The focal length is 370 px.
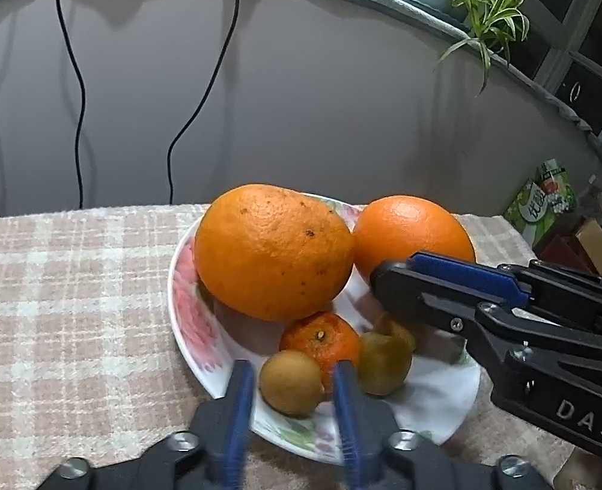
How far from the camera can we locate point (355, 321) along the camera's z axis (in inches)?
8.53

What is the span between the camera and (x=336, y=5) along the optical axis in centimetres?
34.7

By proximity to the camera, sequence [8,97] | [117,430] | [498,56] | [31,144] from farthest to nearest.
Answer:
[498,56]
[31,144]
[8,97]
[117,430]

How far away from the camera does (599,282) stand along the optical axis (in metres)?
0.135

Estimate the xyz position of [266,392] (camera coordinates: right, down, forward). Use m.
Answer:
(-0.014, 0.058, 0.137)

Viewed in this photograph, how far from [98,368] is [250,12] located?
0.349 meters

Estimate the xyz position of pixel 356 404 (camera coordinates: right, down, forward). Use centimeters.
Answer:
(1.5, 4.2, 8.9)

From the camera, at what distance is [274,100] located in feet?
1.353

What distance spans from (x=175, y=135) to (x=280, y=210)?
0.983 ft

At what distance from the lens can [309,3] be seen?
336 millimetres

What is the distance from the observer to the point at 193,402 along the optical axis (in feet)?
0.503

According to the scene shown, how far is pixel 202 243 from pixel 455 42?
46.4 cm

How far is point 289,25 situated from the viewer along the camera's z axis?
34.9cm

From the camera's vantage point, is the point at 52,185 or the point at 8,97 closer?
the point at 8,97

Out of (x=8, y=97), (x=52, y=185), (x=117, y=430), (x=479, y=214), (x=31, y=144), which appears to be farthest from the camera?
(x=479, y=214)

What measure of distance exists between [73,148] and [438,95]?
487 millimetres

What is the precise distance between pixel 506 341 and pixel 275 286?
87 millimetres

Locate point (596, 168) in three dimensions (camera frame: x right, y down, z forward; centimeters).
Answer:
(89.2, -25.4, 83.4)

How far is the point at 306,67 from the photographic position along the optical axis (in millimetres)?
395

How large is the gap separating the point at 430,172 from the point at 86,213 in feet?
1.779

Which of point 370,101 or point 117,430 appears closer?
point 117,430

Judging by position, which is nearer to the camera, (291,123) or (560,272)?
(560,272)

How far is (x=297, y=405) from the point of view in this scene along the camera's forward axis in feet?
0.445
